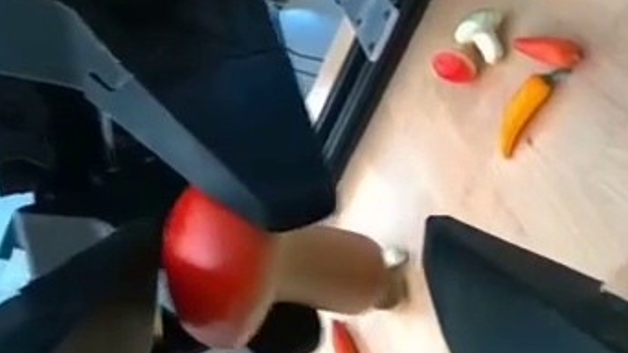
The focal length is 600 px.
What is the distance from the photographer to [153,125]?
0.10 meters

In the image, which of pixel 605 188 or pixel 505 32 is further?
pixel 505 32

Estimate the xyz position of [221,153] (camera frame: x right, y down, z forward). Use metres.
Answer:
(-0.014, -0.003, 0.088)

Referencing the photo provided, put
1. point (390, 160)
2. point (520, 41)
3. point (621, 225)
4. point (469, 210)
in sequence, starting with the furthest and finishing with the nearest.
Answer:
point (390, 160), point (469, 210), point (520, 41), point (621, 225)

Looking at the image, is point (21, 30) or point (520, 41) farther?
point (520, 41)

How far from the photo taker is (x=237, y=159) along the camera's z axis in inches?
3.46

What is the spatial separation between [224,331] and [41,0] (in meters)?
0.07

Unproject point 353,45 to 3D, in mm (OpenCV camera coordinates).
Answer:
(37, -128, 578)

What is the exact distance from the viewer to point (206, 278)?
0.09 m

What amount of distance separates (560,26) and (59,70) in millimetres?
297

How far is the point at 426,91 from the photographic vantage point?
18.16 inches

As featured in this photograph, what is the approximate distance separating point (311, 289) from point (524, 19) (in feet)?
1.02

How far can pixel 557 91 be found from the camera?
330 millimetres

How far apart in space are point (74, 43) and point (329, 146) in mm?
472

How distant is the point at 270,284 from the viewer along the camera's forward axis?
9.4cm

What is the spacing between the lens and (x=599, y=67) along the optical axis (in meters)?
0.30

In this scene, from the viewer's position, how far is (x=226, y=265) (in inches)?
3.53

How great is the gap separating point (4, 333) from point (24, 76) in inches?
2.83

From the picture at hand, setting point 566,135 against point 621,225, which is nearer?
point 621,225

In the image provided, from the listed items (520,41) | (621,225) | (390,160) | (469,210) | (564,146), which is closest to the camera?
(621,225)

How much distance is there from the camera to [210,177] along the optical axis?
8.9 centimetres

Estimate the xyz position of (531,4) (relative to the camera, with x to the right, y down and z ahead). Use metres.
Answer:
(0.129, -0.103, 0.364)
